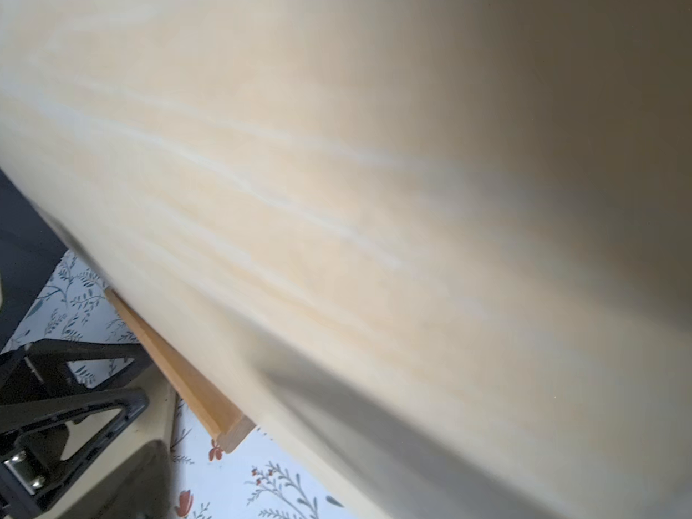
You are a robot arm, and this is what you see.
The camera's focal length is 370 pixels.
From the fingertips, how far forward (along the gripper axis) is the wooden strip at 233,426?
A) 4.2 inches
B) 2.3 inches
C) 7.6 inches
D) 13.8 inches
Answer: A
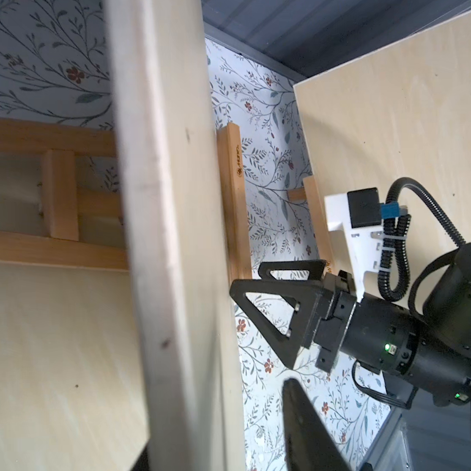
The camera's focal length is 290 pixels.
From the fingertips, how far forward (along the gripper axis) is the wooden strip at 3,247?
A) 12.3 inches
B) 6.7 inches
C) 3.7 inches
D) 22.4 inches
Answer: C
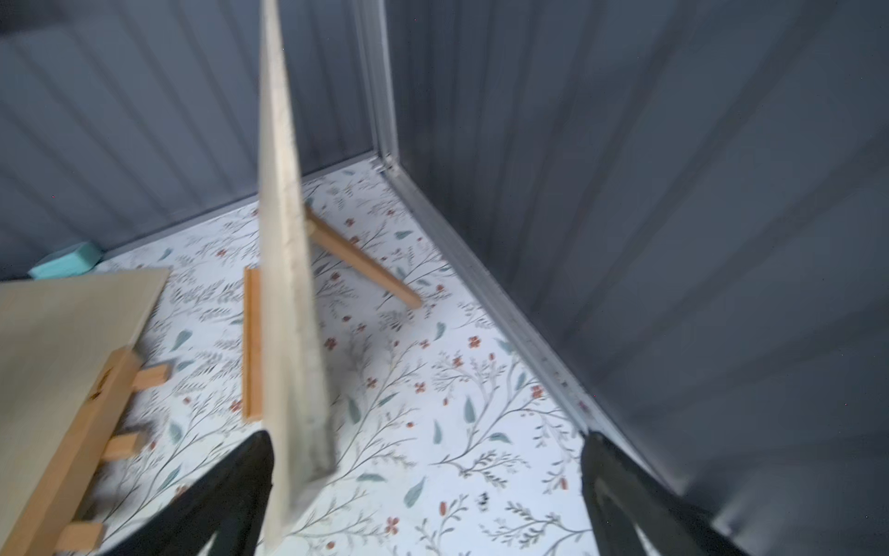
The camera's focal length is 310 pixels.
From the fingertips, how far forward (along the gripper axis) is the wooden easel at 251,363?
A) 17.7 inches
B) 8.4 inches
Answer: B
